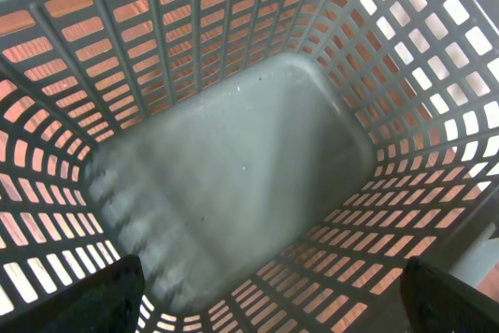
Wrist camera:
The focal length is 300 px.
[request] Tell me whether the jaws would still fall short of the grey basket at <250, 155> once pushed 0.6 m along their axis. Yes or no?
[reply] no
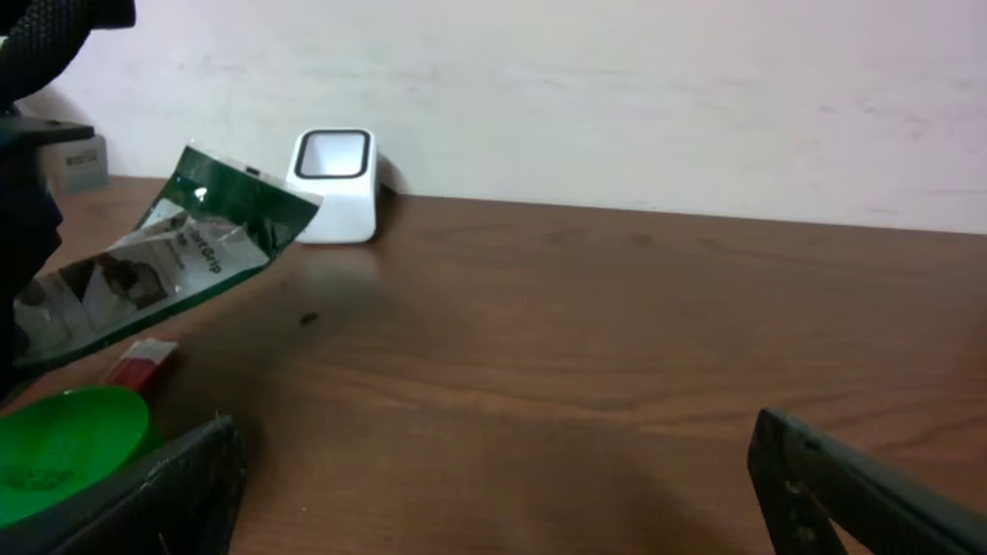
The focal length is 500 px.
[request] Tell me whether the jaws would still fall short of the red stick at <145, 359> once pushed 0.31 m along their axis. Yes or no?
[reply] no
